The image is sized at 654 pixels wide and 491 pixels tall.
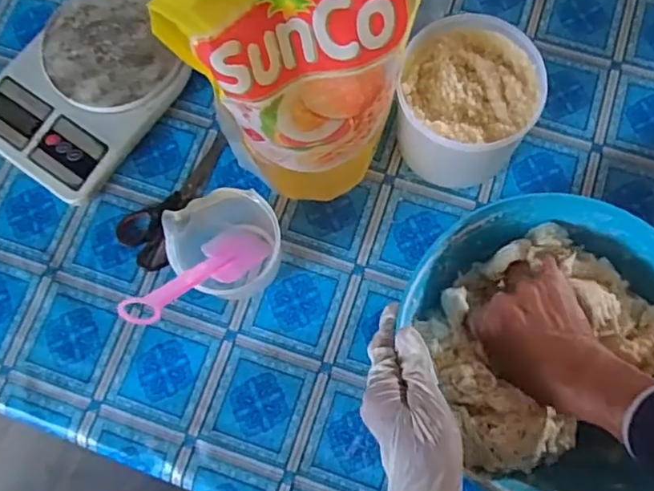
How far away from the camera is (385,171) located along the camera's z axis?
60.5cm

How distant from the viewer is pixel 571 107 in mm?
607

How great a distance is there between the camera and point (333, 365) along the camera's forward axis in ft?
1.838

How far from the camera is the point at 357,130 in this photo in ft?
1.593

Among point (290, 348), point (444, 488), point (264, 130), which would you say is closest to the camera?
point (444, 488)

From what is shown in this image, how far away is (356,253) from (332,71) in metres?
0.204

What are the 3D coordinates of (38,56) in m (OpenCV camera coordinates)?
(-0.293, -0.192, 0.618)

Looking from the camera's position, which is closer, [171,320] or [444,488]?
[444,488]

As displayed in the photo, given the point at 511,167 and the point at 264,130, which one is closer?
the point at 264,130

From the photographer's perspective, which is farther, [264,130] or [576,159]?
[576,159]

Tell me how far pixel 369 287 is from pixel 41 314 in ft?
1.038

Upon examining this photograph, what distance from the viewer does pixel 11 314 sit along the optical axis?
1.944 feet

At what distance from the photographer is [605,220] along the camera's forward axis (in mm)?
491

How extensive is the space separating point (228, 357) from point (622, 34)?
0.527 m

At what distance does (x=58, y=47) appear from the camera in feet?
2.010

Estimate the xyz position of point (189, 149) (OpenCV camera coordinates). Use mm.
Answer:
(-141, -100, 625)

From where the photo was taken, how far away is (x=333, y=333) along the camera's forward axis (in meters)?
0.570

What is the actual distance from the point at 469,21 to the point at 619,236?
22.9 cm

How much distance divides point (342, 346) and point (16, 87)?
420 millimetres

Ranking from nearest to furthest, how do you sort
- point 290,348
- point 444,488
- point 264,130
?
point 444,488 < point 264,130 < point 290,348

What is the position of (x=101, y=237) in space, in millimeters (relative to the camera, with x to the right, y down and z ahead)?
(-223, -9, 603)

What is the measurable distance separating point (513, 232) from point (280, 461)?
29.1 cm

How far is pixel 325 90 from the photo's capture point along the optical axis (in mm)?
449
